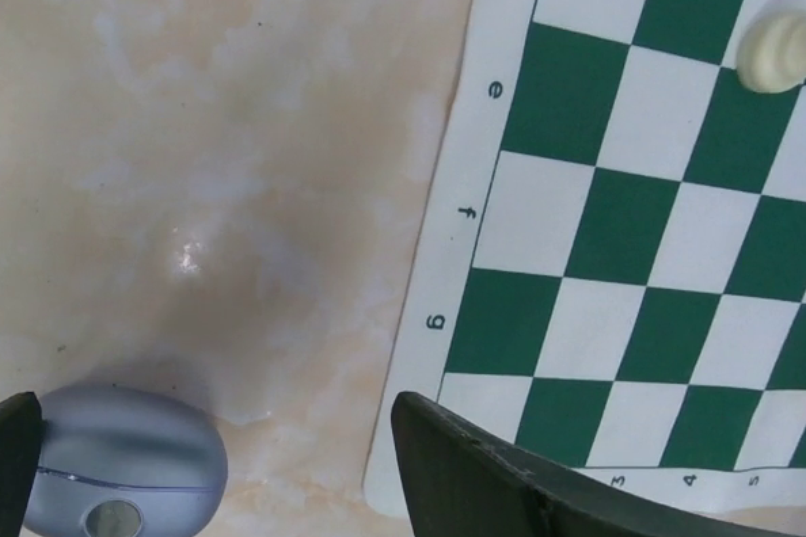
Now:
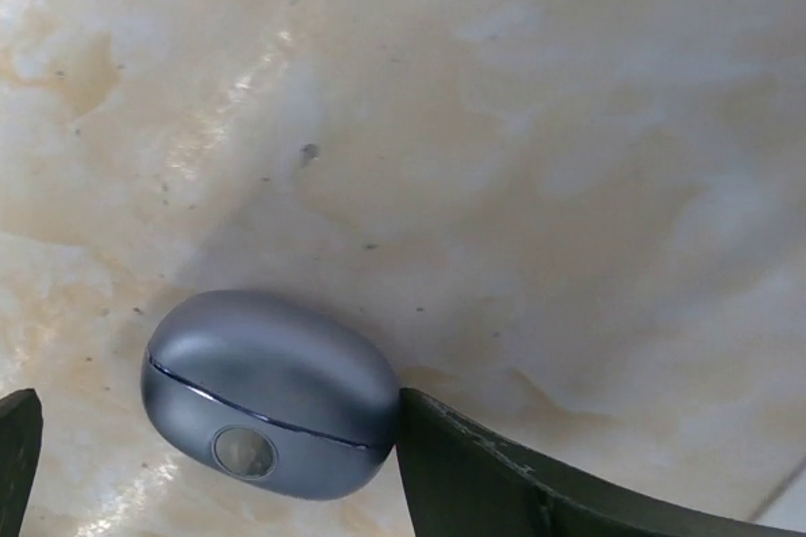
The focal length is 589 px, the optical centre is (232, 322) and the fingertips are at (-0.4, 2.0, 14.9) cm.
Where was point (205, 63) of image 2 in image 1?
out of view
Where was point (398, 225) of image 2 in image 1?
[77, 327]
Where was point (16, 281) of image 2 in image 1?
out of view
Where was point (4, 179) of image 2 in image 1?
out of view
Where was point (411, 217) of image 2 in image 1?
[85, 319]
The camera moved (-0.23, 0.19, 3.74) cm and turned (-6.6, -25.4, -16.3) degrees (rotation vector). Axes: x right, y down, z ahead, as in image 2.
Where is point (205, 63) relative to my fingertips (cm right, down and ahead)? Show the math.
In image 1: out of view, so can't triangulate
Estimated depth ≈ 13.2 cm
Right of the camera = (x - centre x) * depth / focal length = (205 - 232) * 13.2 / 589 = -0.6 cm
Down from the camera = (y - centre y) * depth / focal length = (63 - 322) * 13.2 / 589 = -5.8 cm
Offset = (right, down, depth) - fingertips = (-0.6, -5.8, 13.2) - (-0.4, 2.0, 14.9) = (-0.2, -7.8, -1.7) cm
Between the fingers? no
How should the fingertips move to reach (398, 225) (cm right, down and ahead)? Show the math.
In image 1: (77, 327)
Lens distortion: small
Without the rotation = (77, 327) rotated by (6.6, 25.4, 16.3) degrees = (354, 253)
Parallax in x = 354 - 398 = -44 px
Pixels from centre = 354 - 232 = 122 px
Depth = (focal length * move right - pixels from centre * move ahead) / parallax = (589 * (-0.23) - 122 * 3.74) / (-44) = (-135.47 - 456.28) / (-44) = -591.75 / (-44) = 13.4 cm
Right of the camera = (x - centre x) * depth / focal length = (398 - 232) * 13.4 / 589 = 3.8 cm
Down from the camera = (y - centre y) * depth / focal length = (225 - 322) * 13.4 / 589 = -2.2 cm
Offset = (right, down, depth) - fingertips = (3.8, -2.2, 13.4) - (-0.4, 2.0, 14.9) = (4.2, -4.2, -1.5) cm
Between the fingers? no
